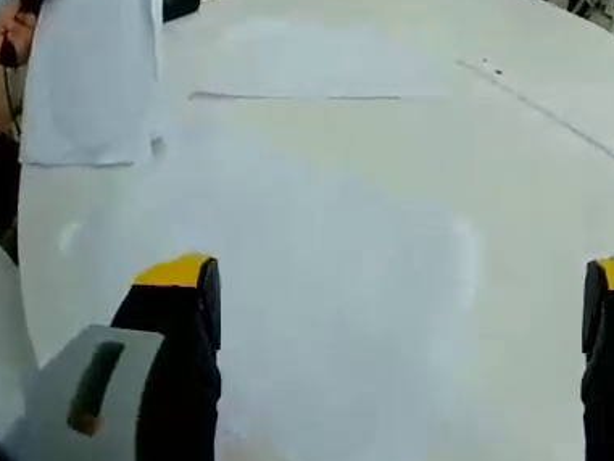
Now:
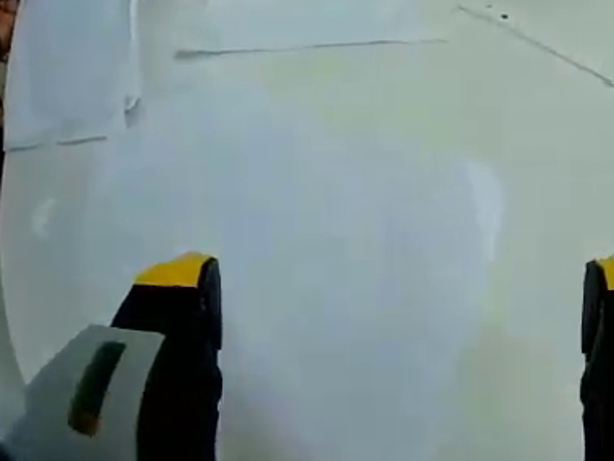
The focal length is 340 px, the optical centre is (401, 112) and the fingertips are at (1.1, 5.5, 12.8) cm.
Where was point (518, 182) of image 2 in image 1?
[500, 238]
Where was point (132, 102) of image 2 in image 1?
[154, 138]
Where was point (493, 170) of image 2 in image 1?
[478, 225]
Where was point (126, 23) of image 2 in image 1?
[151, 60]
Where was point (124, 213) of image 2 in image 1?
[149, 240]
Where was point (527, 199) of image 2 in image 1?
[508, 252]
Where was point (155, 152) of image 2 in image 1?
[172, 185]
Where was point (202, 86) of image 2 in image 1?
[217, 127]
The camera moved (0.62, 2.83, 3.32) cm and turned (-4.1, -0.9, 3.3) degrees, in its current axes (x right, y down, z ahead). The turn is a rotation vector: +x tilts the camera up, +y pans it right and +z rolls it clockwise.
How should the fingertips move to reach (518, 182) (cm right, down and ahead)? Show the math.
Same point in image 1: (500, 238)
Lens distortion: too large to triangulate
Depth by eye ≈ 21.1 cm
Right of the camera ≈ 7.7 cm
Down from the camera ≈ 4.7 cm
Offset = (right, down, depth) − fingertips = (7.7, 4.7, 21.1) − (1.1, 5.5, 12.8) = (6.6, -0.8, 8.3) cm
Would closing now pinch that exact spot? no
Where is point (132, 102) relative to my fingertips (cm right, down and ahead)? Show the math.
Same point in image 1: (154, 138)
Lens distortion: too large to triangulate
Depth by eye ≈ 21.5 cm
Right of the camera ≈ -22.1 cm
Down from the camera ≈ -0.8 cm
Offset = (right, down, depth) − fingertips = (-22.1, -0.8, 21.5) − (1.1, 5.5, 12.8) = (-23.2, -6.3, 8.7) cm
Would closing now pinch that exact spot? no
